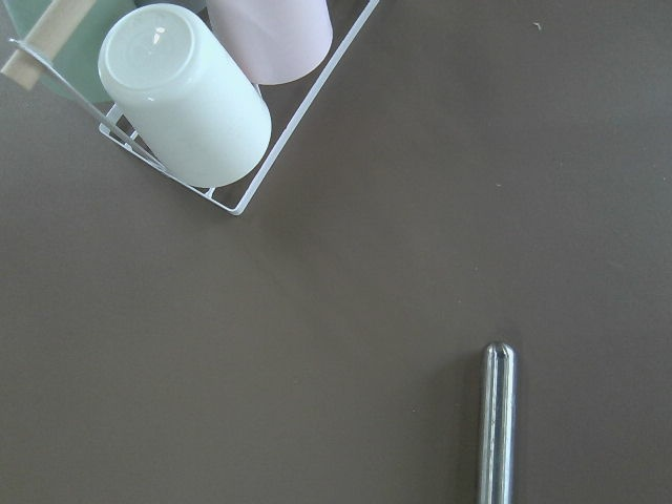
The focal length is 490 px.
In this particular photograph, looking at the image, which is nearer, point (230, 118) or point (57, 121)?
point (230, 118)

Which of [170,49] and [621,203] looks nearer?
[170,49]

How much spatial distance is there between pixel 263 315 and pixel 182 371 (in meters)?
0.07

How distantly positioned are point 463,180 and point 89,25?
0.879ft

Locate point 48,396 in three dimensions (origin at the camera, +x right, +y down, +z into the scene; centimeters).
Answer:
(-21.7, 10.7, 36.8)

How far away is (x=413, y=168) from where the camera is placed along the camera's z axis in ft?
1.25

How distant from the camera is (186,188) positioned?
1.272 ft

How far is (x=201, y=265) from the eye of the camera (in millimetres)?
378

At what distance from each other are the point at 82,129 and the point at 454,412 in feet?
1.21

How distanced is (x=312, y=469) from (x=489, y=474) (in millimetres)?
123

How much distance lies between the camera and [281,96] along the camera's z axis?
15.56 inches

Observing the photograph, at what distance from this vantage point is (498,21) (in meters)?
0.40

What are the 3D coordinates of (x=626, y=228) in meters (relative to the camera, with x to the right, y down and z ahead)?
(0.219, -0.020, 0.368)

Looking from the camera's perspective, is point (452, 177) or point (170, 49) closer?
point (170, 49)

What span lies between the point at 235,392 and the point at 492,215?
0.772 feet

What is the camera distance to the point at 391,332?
0.36 metres

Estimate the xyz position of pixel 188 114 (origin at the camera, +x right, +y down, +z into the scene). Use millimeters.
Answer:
(-72, -68, 238)

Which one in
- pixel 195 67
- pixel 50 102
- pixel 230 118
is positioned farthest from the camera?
pixel 50 102

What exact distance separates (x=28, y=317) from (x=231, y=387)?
6.65 inches

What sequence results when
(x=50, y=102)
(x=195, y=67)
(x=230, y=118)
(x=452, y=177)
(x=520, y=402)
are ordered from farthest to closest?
1. (x=50, y=102)
2. (x=452, y=177)
3. (x=520, y=402)
4. (x=230, y=118)
5. (x=195, y=67)

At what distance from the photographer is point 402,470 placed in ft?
1.14

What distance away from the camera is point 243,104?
10.36 inches

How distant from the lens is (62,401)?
1.204 feet
